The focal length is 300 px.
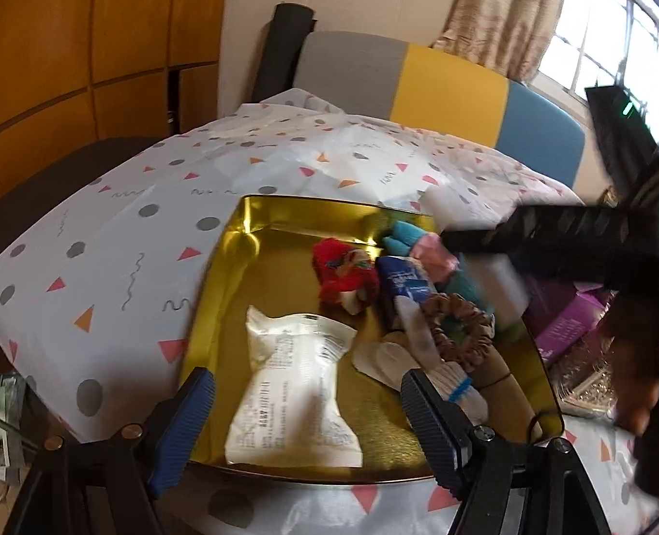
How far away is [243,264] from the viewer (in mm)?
304

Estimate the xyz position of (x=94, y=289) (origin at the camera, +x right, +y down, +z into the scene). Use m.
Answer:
(-0.247, 0.018, 0.242)

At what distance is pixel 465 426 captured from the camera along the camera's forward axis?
0.073 meters

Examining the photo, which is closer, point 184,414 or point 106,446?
point 106,446

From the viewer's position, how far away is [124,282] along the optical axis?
0.258 m

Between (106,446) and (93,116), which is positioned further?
(93,116)

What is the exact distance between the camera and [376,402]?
21.1 cm

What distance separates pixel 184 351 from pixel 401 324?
0.596 ft

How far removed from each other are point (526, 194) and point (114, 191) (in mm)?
939

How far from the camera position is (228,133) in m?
0.667

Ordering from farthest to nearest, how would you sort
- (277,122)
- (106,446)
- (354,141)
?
(277,122)
(354,141)
(106,446)

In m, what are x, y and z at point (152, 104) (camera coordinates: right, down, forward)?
(-0.667, -0.658, 0.883)

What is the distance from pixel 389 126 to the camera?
0.884 meters

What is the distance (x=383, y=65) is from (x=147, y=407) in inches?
44.27

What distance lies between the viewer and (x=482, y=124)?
2.807 ft

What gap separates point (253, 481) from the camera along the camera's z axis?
0.504ft

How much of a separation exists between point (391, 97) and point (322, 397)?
1.018m

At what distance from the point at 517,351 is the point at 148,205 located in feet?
1.624

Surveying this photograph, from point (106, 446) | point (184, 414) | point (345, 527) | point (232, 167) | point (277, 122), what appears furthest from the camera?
point (277, 122)

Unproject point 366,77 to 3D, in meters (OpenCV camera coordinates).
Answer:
(0.144, -0.676, 0.895)

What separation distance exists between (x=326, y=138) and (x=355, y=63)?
0.570 meters

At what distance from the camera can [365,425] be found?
195mm

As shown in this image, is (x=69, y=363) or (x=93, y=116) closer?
(x=69, y=363)
